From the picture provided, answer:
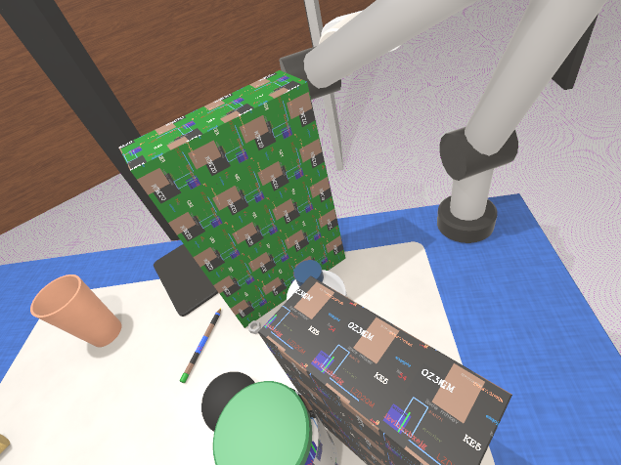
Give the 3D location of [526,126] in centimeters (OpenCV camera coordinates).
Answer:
(132.5, -65.1, 209.8)

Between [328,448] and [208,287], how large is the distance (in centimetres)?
32.4

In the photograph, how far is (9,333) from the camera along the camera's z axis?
0.589 meters

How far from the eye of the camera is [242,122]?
328 mm

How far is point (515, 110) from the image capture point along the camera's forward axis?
1.121 feet

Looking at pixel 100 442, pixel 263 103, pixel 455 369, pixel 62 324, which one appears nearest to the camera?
pixel 455 369

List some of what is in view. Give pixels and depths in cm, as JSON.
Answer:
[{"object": "cup", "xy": [77, 313], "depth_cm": 46.5}, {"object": "box", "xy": [244, 190], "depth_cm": 37.1}, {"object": "phone", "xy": [184, 280], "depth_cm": 57.5}, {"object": "pencil", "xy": [199, 347], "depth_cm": 48.1}]

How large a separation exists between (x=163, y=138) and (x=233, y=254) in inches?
5.97

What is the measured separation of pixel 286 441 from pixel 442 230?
1.267ft

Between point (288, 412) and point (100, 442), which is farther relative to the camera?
point (100, 442)

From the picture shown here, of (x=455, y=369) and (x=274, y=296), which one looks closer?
(x=455, y=369)

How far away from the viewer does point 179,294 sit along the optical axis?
55.6cm

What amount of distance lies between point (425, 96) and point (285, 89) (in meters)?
2.598

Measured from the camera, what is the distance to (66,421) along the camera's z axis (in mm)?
455

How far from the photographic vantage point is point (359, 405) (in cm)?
19.3

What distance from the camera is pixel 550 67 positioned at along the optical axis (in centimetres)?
29.3

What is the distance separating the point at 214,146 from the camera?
0.325m

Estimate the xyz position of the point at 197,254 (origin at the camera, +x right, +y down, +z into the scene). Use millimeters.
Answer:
(-127, 25, 379)
